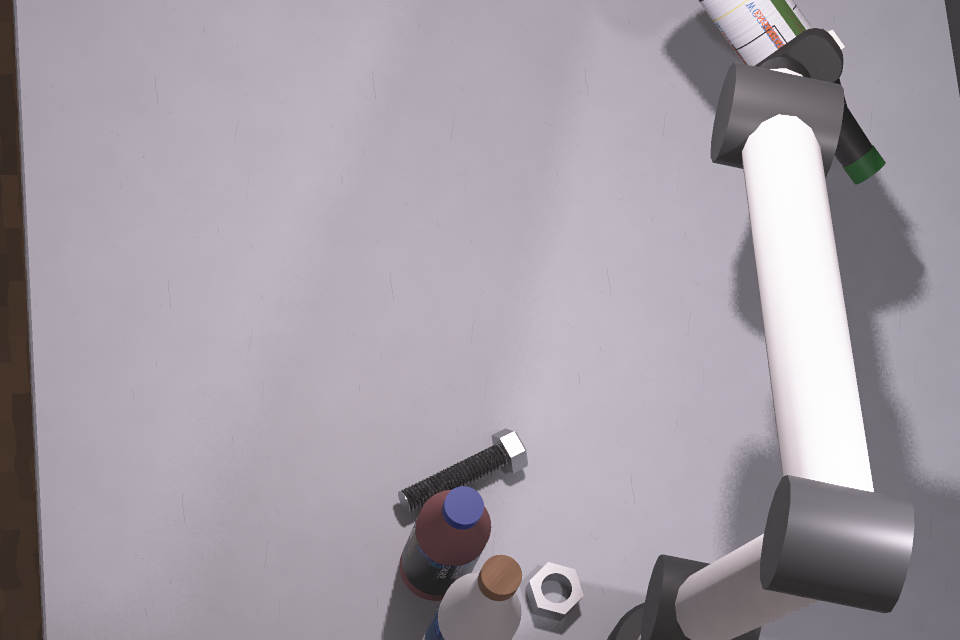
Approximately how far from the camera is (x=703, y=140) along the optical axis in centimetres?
277.6

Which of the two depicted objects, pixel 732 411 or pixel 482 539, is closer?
pixel 482 539

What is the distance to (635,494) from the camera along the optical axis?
8.696ft

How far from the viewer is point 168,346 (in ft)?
8.645

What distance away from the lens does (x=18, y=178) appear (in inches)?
144.53

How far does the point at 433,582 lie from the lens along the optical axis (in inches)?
100.34

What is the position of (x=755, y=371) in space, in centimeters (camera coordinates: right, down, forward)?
(22.7, 4.2, 270.6)

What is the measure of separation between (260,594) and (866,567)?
2.334 ft

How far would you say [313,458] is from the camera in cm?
262.0

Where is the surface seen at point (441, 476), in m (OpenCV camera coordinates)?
(-0.031, 0.124, 2.607)

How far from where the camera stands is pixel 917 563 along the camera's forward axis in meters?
2.667

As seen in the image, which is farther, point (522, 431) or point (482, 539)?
point (522, 431)

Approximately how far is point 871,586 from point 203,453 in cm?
76.4

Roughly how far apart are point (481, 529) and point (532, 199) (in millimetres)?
360

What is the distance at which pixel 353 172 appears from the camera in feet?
8.908

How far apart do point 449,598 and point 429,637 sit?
79 mm
